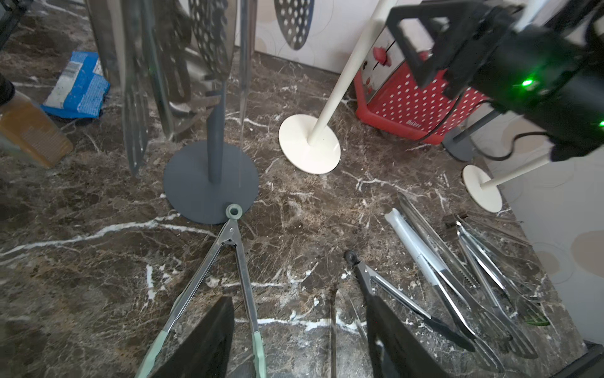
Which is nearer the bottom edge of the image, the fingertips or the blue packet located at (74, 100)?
the fingertips
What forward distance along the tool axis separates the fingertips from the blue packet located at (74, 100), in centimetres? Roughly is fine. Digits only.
26
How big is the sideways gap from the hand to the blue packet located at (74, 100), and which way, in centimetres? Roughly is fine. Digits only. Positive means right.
-32
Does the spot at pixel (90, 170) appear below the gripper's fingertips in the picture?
no
